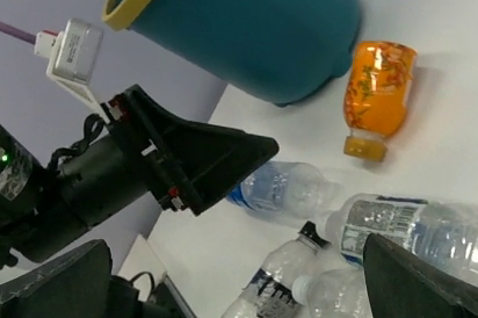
Q1. In the image, to move the bin at (x=263, y=9) to the orange bottle, is the direction down or up?
A1. down

Q2. Would translating the gripper in the image's +x direction increase its horizontal distance from the orange bottle? Reply YES or NO.
A2. NO.

Q3. For a robot that picked up the orange bottle, which way would it carry it to reach the bin at (x=263, y=9), left or right in the frame?
A3. left

